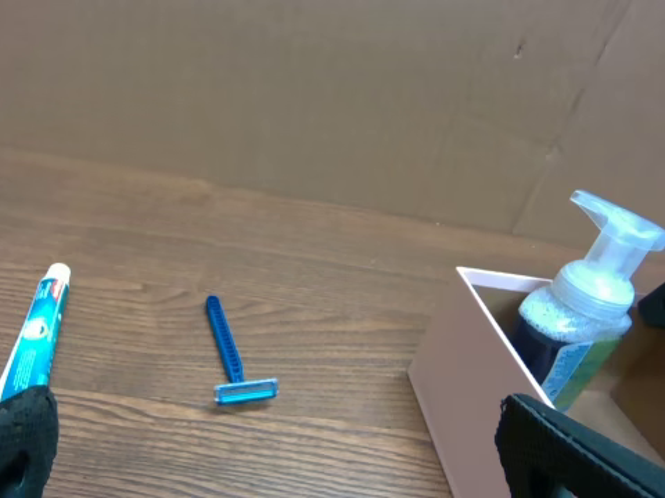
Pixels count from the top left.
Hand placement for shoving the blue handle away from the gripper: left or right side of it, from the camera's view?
right
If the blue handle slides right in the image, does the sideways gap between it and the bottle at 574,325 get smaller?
yes
